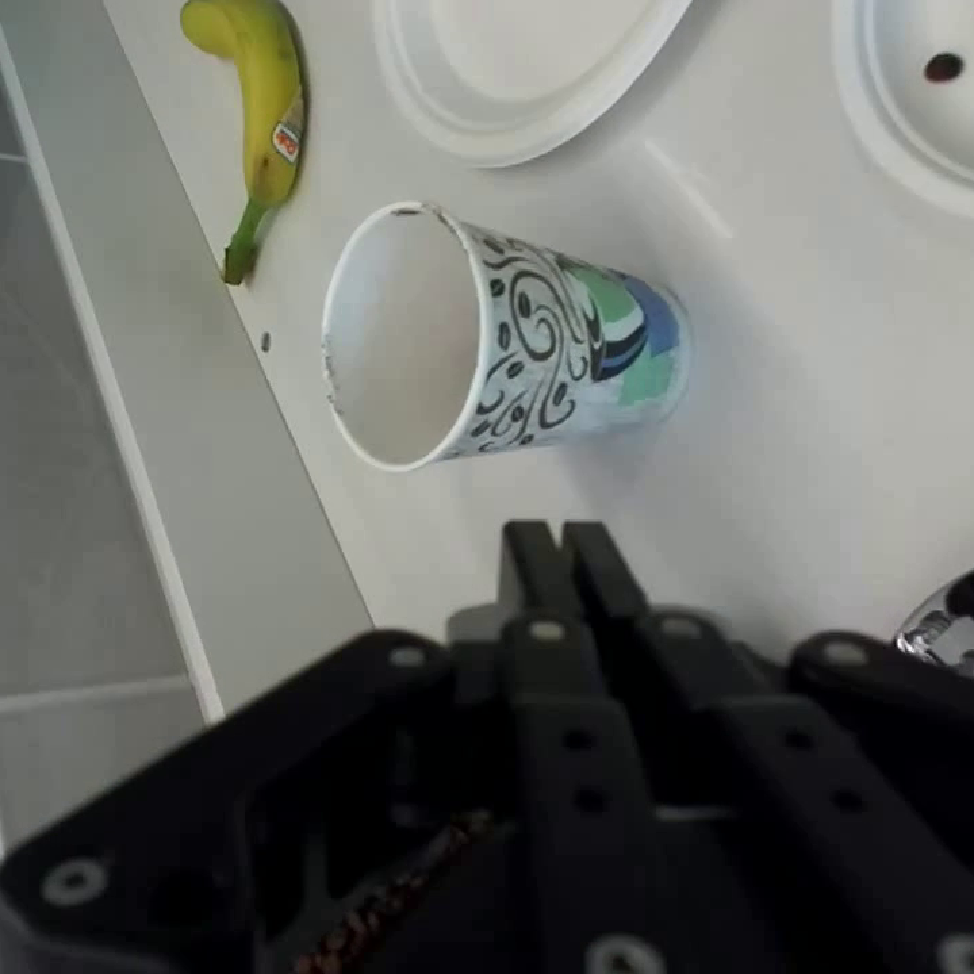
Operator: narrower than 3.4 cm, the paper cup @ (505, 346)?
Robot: No
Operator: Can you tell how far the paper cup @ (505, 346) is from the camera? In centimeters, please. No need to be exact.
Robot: Depth: 29 cm.
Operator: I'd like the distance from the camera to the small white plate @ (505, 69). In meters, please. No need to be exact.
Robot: It's about 0.43 m away.
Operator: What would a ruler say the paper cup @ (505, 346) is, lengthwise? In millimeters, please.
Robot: Roughly 122 mm at its longest.
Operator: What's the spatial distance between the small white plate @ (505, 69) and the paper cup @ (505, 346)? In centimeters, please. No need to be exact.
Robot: My estimate is 20 cm.
